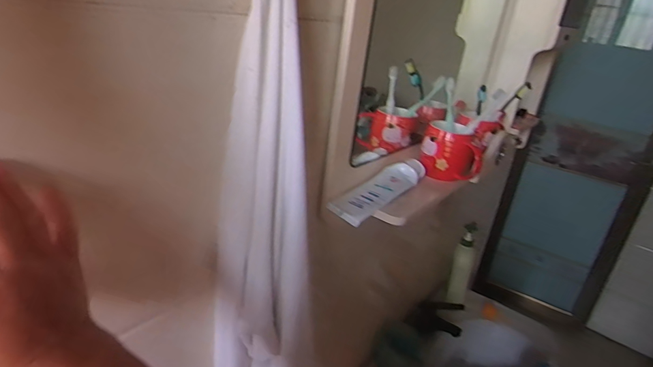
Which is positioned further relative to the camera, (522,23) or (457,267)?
(457,267)

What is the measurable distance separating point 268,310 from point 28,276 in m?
0.252

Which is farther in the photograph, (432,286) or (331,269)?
(331,269)

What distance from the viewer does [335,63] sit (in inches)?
20.34

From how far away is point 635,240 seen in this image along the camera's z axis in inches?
83.21

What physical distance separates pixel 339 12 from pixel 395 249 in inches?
40.95

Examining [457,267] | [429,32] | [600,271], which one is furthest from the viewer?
[600,271]

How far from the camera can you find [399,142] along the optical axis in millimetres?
743

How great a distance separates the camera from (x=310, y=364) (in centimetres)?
158.9

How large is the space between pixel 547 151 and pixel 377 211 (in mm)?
1871

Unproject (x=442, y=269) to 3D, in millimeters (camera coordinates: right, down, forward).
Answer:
(349, 257, 1236)

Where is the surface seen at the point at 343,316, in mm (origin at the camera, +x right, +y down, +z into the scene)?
(65, 498, 1544)

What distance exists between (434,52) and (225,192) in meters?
0.766

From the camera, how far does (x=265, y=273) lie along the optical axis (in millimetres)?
448

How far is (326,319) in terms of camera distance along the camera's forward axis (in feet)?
5.309

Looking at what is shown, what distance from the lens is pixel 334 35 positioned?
1.644 feet

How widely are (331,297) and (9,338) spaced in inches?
57.15

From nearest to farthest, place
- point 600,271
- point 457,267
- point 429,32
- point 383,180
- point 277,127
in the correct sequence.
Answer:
point 277,127
point 383,180
point 429,32
point 457,267
point 600,271

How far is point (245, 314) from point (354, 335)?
1.084 metres

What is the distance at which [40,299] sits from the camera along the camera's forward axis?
262 mm

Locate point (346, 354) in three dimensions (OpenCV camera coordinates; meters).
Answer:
(0.072, 0.613, 1.476)

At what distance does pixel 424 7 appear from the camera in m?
1.011

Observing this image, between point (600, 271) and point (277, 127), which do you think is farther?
point (600, 271)
